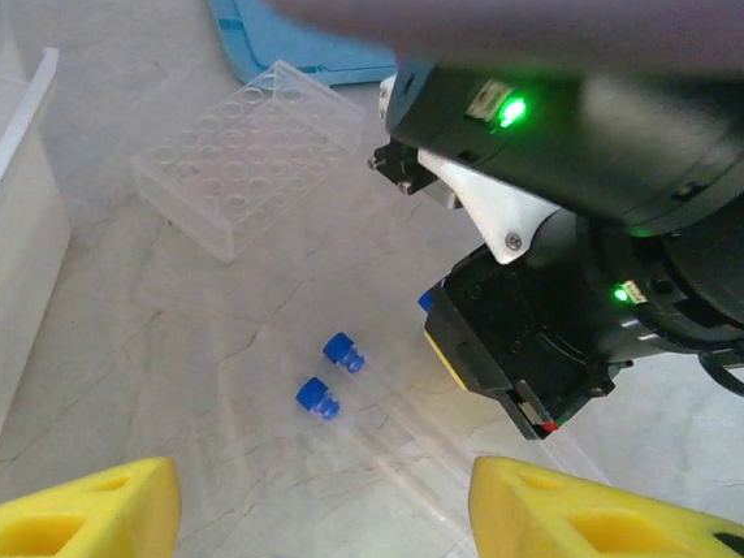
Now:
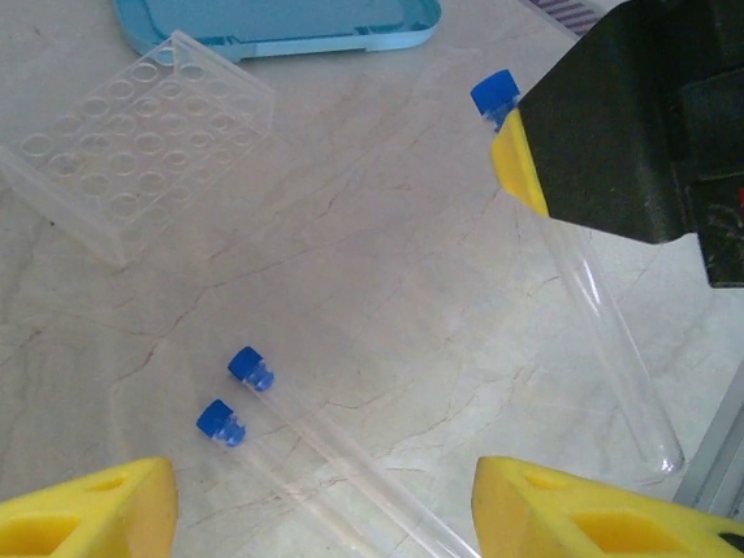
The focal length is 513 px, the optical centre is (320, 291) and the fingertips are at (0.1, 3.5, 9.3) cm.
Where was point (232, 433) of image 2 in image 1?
[327, 407]
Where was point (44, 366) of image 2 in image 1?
[164, 342]
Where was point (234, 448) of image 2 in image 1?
[329, 421]
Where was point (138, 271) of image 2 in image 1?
[243, 265]
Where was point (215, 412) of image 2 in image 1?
[312, 389]
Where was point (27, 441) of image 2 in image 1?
[151, 404]
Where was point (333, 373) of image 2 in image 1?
[417, 362]
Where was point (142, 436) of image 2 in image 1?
[247, 406]
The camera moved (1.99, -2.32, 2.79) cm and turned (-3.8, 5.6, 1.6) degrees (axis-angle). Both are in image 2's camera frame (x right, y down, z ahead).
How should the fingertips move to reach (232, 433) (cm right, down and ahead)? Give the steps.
In image 1: (327, 407)
Lens distortion: small
With the camera's turn undone = (327, 407) rotated by (3.8, -5.6, -1.6) degrees = (280, 372)
Shift in y = 372 − 433 = -61 px
Pixels from centre = 372 − 291 = 81 px
Depth = (focal length × move down − pixels from centre × move ahead) ÷ shift = (513 × (-2.32) − 81 × 2.79) ÷ (-61) = (-1190.16 − 225.99) ÷ (-61) = -1416.15 ÷ (-61) = 23.2 cm
Right of the camera = (x − centre x) × depth ÷ focal length = (232 − 320) × 23.2 ÷ 513 = -4.0 cm
Down from the camera = (y − centre y) × depth ÷ focal length = (433 − 291) × 23.2 ÷ 513 = 6.4 cm
Offset = (right, down, depth) − fingertips = (-4.0, 6.4, 23.2) − (0.1, 3.5, 9.3) = (-4.1, 2.9, 13.9) cm
Would closing now pinch that exact spot? no
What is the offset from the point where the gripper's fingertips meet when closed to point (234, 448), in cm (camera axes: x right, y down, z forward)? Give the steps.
In image 1: (329, 421)
Lens distortion: small
With the camera's turn undone = (329, 421) rotated by (3.8, -5.6, -1.6) degrees = (282, 386)
Shift in y = 386 − 448 = -62 px
Pixels from centre = 386 − 291 = 95 px
Depth = (focal length × move down − pixels from centre × move ahead) ÷ shift = (513 × (-2.32) − 95 × 2.79) ÷ (-62) = (-1190.16 − 265.05) ÷ (-62) = -1455.21 ÷ (-62) = 23.5 cm
Right of the camera = (x − centre x) × depth ÷ focal length = (234 − 320) × 23.5 ÷ 513 = -3.9 cm
Down from the camera = (y − centre y) × depth ÷ focal length = (448 − 291) × 23.5 ÷ 513 = 7.2 cm
Offset = (right, down, depth) − fingertips = (-3.9, 7.2, 23.5) − (0.1, 3.5, 9.3) = (-4.0, 3.7, 14.2) cm
Would closing now pinch that exact spot? no
